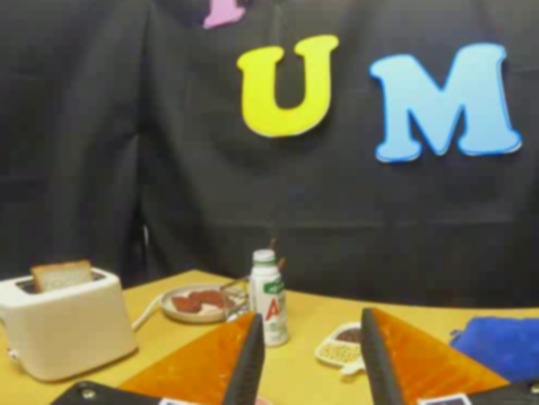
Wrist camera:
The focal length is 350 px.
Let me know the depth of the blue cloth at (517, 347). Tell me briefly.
0.338 meters from the camera.
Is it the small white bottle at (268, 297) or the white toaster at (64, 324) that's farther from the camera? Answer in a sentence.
The more distant is the small white bottle.
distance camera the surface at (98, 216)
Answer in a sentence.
That's 1.032 meters.
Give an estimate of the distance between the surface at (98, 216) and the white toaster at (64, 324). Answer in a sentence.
They're about 0.686 meters apart.
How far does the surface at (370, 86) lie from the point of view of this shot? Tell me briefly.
Depth: 0.759 meters.
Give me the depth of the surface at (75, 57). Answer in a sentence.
The camera is 0.920 meters from the surface at (75, 57).
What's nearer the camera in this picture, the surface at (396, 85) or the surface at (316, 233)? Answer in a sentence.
That would be the surface at (396, 85).
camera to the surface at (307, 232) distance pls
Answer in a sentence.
I'd say 0.867 meters.
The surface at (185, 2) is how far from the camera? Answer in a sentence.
I'd say 1.046 meters.
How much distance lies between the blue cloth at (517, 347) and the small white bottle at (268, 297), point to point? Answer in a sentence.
They're about 0.398 meters apart.
